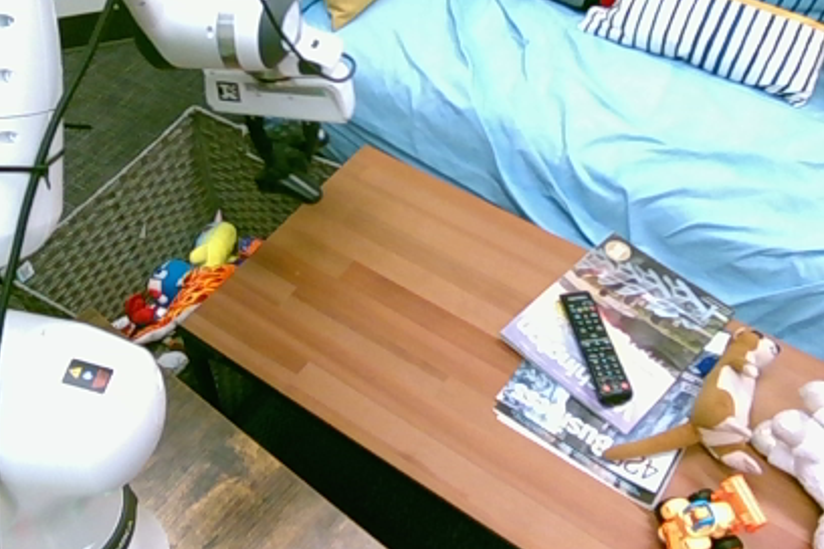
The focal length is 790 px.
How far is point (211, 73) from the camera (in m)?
1.047
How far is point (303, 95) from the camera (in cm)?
103.3
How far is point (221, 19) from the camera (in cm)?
85.6
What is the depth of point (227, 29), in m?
0.856
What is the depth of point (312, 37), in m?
1.008
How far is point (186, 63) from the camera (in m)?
0.889
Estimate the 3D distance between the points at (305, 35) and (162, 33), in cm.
21.4
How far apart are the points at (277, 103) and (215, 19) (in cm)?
21.3
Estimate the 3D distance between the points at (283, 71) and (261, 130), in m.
0.133
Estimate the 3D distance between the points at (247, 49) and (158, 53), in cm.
10.1
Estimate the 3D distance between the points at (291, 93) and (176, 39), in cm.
20.8
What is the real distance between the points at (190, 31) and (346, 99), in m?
0.238
